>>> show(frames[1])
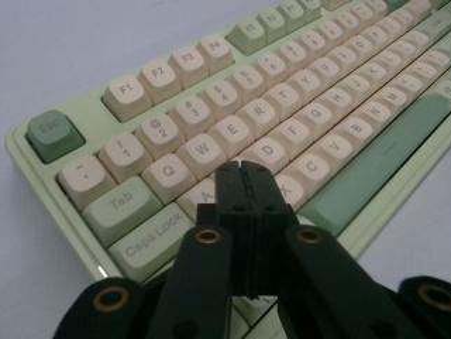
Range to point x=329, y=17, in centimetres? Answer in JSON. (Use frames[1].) {"answer_cm": 21.6}
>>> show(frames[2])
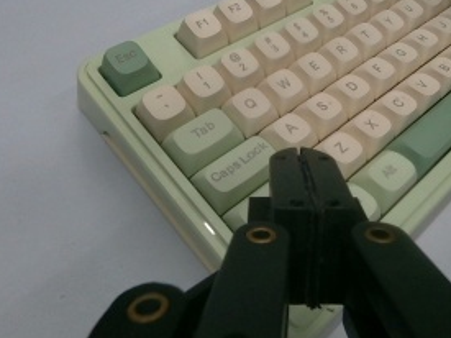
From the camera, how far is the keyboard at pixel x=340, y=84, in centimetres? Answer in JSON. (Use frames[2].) {"answer_cm": 15.1}
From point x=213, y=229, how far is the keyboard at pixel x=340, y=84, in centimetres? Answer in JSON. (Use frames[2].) {"answer_cm": 8.4}
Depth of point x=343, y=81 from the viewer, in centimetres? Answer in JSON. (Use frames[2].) {"answer_cm": 15.3}
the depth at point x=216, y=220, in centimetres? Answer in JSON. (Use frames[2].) {"answer_cm": 12.4}
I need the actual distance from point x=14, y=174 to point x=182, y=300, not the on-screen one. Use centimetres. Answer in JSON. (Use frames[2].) {"answer_cm": 13.3}
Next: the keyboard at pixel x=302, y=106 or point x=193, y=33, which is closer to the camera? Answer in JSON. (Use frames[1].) {"answer": "keyboard at pixel x=302, y=106"}
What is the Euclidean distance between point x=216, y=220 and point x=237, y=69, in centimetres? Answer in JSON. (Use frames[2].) {"answer_cm": 6.5}
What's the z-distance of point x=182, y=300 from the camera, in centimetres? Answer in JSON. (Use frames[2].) {"answer_cm": 6.1}
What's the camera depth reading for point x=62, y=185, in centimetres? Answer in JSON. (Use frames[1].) {"answer_cm": 12.2}
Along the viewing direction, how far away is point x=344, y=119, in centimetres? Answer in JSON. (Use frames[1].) {"answer_cm": 17.0}
